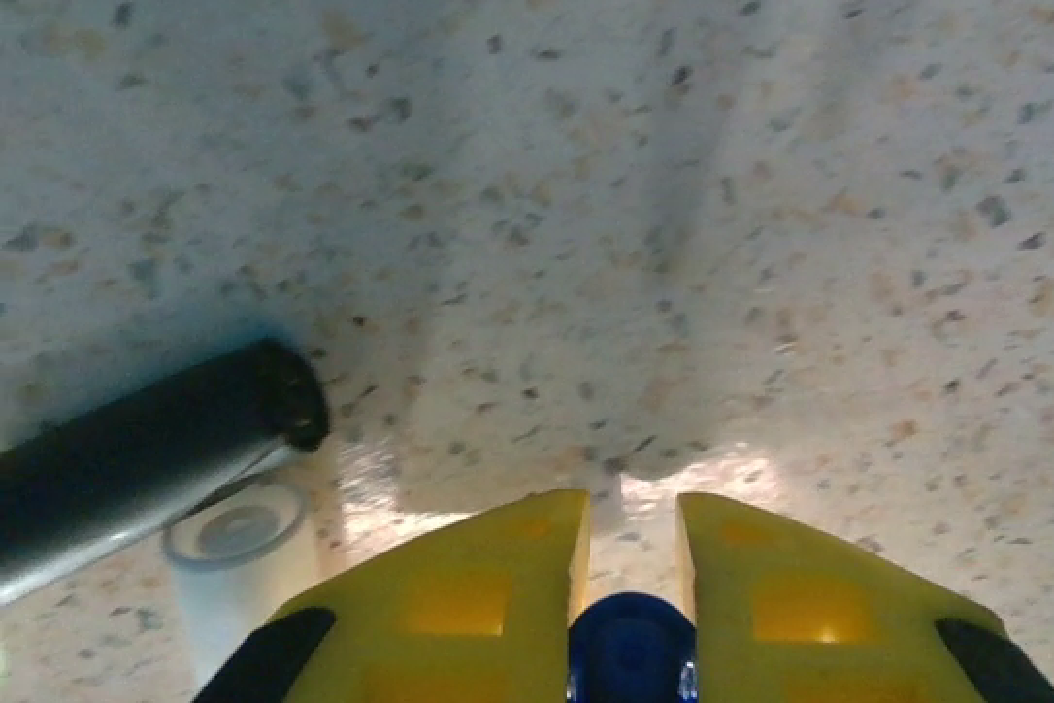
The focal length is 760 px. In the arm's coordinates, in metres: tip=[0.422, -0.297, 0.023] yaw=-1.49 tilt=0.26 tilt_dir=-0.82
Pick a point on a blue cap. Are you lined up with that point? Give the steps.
Blue cap: at (631, 661)
Where the gripper would land: (631, 533)
Gap right in the image ~ -0.003 m
Gap up in the image ~ -0.003 m
Image right, in the arm's axes = (cos(yaw), sin(yaw)) = (cos(-1.49), sin(-1.49)) = (0.081, -0.997)
Image up, in the arm's axes = (-sin(yaw), cos(yaw)) = (0.997, 0.081)
Move = gap right * image right + gap up * image up = -0.003 * (0.081, -0.997) + (-0.003) * (0.997, 0.081) = (-0.003, 0.003) m
New position = tip + move = (0.422, -0.297) + (-0.003, 0.003) = (0.419, -0.294) m
Length of the move = sqrt((-0.003)**2 + 0.003**2) = 0.004 m
Lined up (within 0.02 m)? 0.004 < 0.02, so yes
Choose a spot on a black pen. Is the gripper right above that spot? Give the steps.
Black pen: at (136, 461)
Where the gripper would land: (631, 533)
Gap right in the image ~ -0.052 m
Gap up in the image ~ 0.018 m
Image right, in the arm's axes = (cos(yaw), sin(yaw)) = (cos(-1.49), sin(-1.49)) = (0.081, -0.997)
Image up, in the arm's axes = (-sin(yaw), cos(yaw)) = (0.997, 0.081)
Move = gap right * image right + gap up * image up = -0.052 * (0.081, -0.997) + 0.018 * (0.997, 0.081) = (0.014, 0.053) m
New position = tip + move = (0.422, -0.297) + (0.014, 0.053) = (0.436, -0.244) m
Length of the move = sqrt(0.014**2 + 0.053**2) = 0.055 m
Lined up (within 0.02 m)? 0.055 >= 0.02, so no
